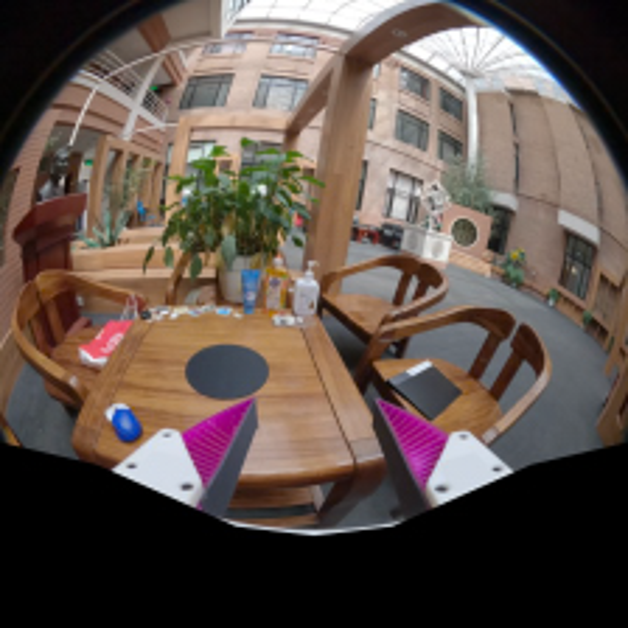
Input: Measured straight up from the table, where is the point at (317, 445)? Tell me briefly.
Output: It's 0.0 centimetres up.
